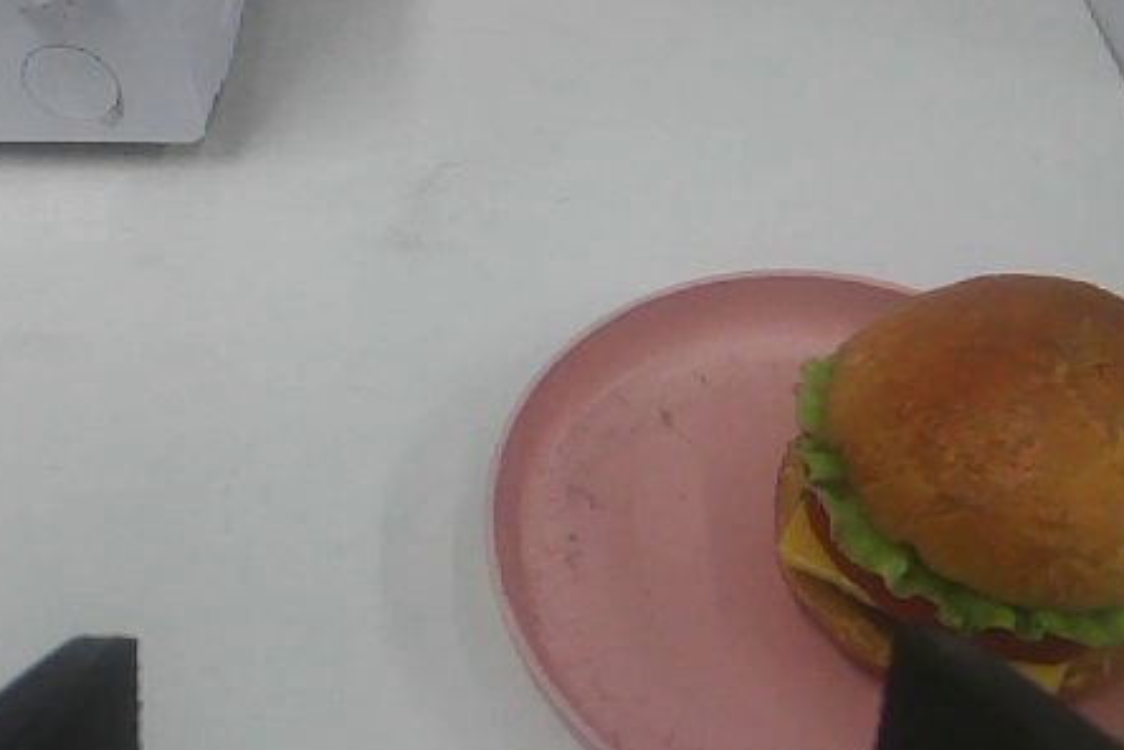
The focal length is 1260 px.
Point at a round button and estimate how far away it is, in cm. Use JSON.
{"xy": [72, 82], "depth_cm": 49.1}
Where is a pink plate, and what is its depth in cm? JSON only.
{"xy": [656, 622], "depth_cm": 38.1}
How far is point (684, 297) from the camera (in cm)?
43.8
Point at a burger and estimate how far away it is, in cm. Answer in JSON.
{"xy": [1011, 470], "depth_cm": 30.6}
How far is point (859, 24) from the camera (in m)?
0.590
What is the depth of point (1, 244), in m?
0.499
